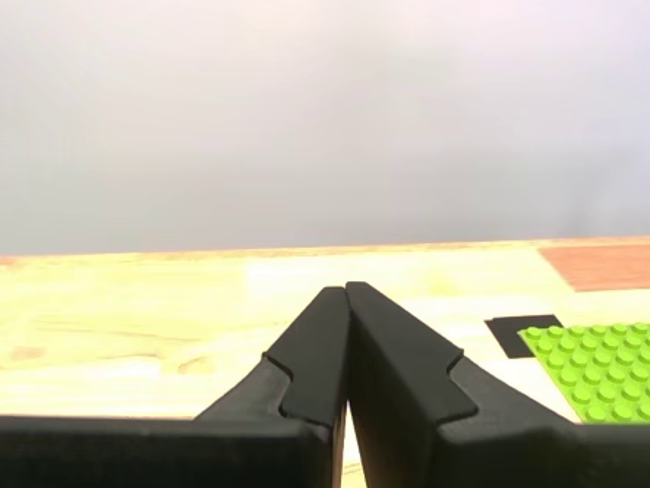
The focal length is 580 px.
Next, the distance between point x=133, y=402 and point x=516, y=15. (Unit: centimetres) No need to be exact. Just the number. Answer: 88
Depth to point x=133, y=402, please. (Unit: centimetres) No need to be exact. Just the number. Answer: 35
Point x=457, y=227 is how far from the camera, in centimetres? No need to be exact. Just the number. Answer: 113
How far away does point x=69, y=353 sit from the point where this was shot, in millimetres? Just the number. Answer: 384
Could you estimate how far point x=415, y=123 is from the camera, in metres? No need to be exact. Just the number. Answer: 1.02
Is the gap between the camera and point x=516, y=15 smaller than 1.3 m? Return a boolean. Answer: true
